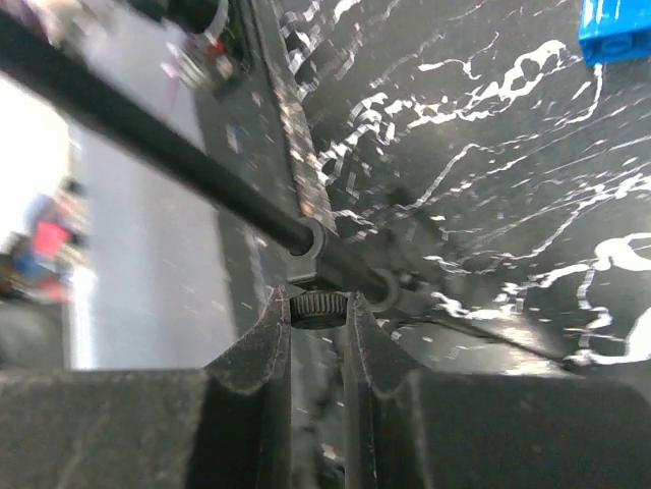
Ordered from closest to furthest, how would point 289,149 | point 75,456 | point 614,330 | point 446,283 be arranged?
point 75,456, point 614,330, point 446,283, point 289,149

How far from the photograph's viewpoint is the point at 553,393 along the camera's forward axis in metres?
0.033

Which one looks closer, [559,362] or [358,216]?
[559,362]

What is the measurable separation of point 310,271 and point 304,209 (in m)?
0.239

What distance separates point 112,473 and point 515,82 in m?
0.299

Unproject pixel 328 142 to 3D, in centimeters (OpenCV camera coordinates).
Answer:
(0.2, -9.6, 36.2)

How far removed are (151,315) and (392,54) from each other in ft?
1.441

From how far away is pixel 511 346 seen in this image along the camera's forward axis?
0.815 feet

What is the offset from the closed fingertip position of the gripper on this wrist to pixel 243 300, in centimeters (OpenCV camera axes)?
(-8.4, 3.4, 26.7)

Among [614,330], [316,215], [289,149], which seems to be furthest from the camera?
[289,149]

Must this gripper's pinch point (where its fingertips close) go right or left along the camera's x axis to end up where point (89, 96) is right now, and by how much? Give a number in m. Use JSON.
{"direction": "left", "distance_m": 0.046}

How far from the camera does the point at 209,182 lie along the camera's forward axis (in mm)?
113

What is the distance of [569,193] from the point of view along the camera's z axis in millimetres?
236

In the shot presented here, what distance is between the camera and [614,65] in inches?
8.92

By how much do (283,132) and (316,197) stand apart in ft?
0.291

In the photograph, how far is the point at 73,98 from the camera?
7.8 cm

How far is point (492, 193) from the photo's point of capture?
0.867ft

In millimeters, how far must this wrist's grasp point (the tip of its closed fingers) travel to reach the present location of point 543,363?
165

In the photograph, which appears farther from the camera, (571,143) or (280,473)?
(571,143)

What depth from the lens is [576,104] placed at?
23.8 cm

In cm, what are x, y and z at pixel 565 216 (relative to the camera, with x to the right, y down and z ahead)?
(14.3, -1.9, 23.6)

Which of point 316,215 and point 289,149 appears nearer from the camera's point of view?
point 316,215

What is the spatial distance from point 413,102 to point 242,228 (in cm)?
21.7

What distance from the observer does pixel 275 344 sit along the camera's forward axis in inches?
3.69

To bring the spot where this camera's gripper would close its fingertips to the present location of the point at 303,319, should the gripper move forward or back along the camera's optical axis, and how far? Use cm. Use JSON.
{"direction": "back", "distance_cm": 1.9}

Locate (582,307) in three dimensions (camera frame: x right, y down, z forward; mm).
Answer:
(147, 34, 226)

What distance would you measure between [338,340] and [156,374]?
0.314 m
